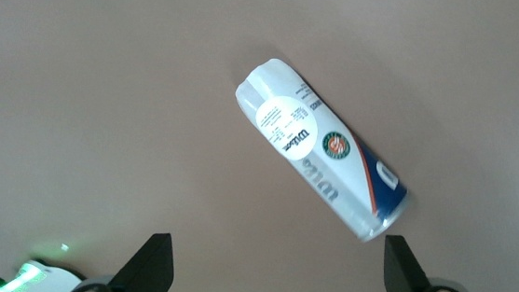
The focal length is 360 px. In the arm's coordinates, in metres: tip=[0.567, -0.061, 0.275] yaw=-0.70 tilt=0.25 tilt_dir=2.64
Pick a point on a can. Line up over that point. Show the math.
Can: pixel (332, 159)
Where the gripper would land: (342, 151)
Gap right in the picture ~ -0.011 m
Gap up in the picture ~ -0.008 m
Picture right, in the arm's axes = (cos(yaw), sin(yaw)) = (cos(-0.70), sin(-0.70)) = (0.765, -0.644)
Picture up, in the arm's axes = (-sin(yaw), cos(yaw)) = (0.644, 0.765)
Move = gap right * picture right + gap up * picture up = -0.011 * (0.765, -0.644) + (-0.008) * (0.644, 0.765) = (-0.014, 0.001) m
Goal = tip + move = (0.567, -0.061) + (-0.014, 0.001) = (0.553, -0.060) m
Length of the move = sqrt((-0.014)**2 + 0.001**2) = 0.014 m
Already lined up (within 0.02 m)? 0.014 < 0.02, so yes
